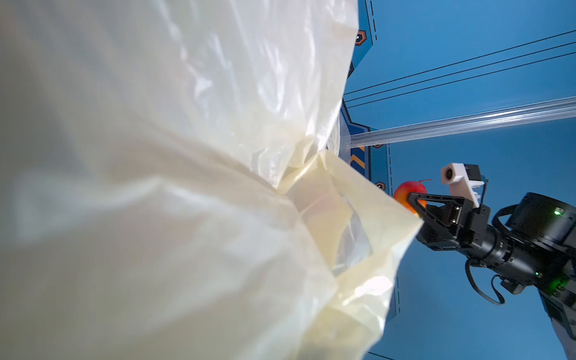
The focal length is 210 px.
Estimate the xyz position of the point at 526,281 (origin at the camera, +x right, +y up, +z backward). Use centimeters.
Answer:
(35.6, -14.2, -33.1)

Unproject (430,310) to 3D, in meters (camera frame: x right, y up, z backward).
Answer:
(0.447, -0.383, -0.688)

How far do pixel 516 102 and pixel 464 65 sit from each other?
10.65 inches

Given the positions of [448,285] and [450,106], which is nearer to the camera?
[448,285]

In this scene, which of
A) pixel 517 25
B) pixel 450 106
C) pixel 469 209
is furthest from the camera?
pixel 450 106

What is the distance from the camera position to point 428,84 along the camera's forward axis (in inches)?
28.14

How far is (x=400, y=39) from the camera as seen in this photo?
1.959 feet

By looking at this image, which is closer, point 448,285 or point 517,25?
point 517,25

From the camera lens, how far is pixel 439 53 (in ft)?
2.033

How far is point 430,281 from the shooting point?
71.3cm

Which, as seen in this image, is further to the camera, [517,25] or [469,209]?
[517,25]

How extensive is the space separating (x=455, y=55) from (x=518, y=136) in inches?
15.13

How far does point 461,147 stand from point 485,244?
0.634 m

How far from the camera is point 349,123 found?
932mm

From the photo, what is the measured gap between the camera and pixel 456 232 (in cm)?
32.8

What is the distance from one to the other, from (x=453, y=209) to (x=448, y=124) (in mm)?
658

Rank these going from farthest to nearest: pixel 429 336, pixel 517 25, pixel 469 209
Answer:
pixel 429 336 > pixel 517 25 > pixel 469 209

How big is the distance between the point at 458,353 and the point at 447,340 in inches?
1.28

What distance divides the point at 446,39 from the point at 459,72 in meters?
0.136

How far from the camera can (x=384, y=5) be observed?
0.526m

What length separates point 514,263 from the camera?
33.0 centimetres

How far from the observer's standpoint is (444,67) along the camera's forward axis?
65.7 cm

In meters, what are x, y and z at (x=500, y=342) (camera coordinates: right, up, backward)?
(0.574, -0.411, -0.601)
